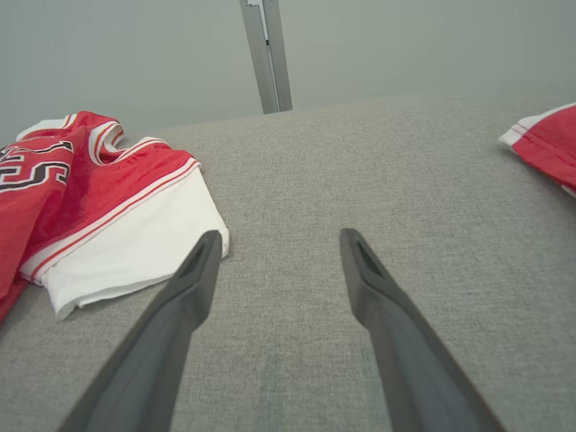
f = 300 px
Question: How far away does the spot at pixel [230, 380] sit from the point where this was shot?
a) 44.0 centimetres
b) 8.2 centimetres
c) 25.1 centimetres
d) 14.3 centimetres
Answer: d)

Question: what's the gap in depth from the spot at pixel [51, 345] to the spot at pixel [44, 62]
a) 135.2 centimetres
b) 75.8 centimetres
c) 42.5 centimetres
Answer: c)

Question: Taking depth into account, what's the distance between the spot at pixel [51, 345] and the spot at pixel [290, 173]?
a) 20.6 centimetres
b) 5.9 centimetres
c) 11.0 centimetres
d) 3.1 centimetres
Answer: a)

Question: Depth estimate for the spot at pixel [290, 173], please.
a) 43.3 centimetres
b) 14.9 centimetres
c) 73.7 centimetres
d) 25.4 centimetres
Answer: d)

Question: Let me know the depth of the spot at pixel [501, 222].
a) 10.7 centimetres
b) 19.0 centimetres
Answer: b)

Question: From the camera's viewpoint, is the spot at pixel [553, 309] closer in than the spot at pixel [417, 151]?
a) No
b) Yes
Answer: b)

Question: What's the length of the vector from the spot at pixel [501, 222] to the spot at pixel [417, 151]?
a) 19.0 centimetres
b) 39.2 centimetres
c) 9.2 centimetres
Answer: c)

